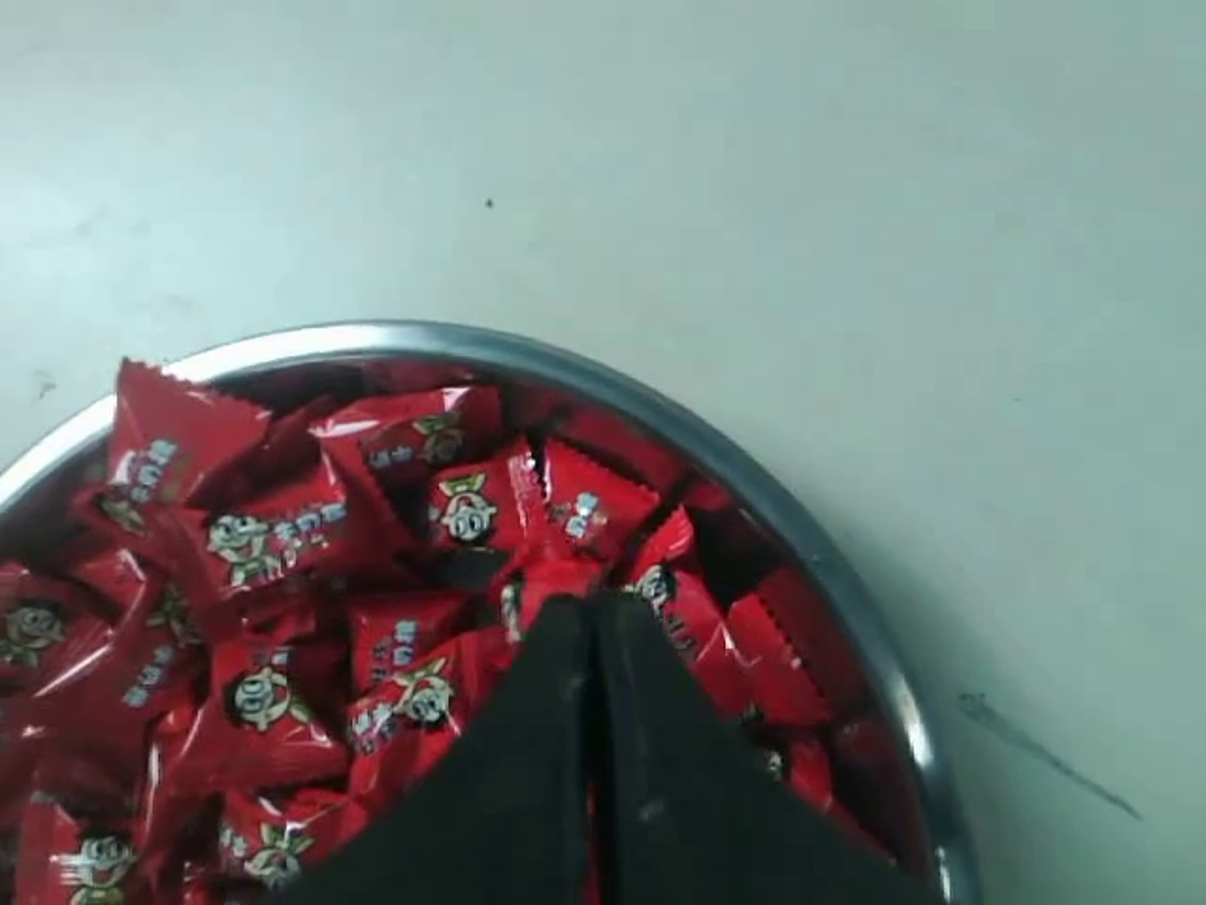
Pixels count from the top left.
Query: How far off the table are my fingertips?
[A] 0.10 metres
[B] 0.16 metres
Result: A
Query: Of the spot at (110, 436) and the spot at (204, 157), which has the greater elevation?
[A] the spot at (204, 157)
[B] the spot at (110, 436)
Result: B
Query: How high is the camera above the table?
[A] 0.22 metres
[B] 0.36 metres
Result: A
